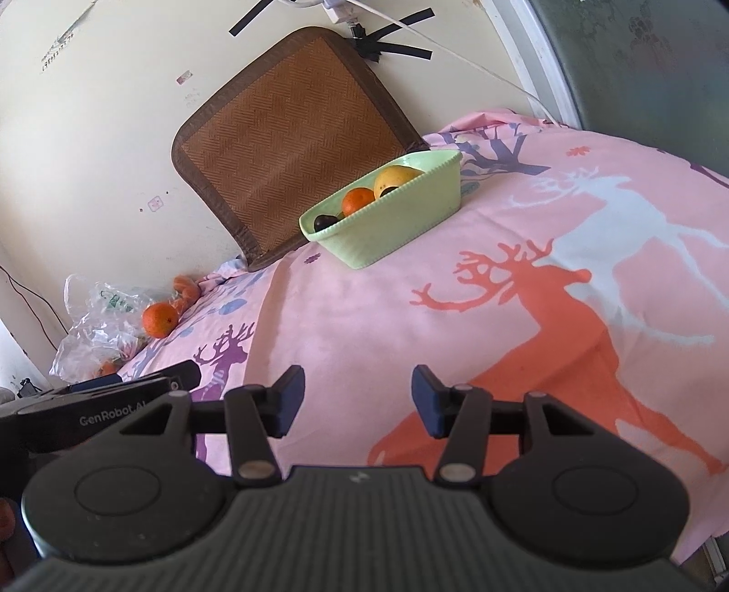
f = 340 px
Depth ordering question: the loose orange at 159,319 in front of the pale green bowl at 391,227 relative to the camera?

no

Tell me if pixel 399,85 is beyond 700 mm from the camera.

no

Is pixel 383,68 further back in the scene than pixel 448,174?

yes

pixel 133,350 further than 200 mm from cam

yes

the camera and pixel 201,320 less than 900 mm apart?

yes

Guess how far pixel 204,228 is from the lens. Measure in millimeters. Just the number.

627

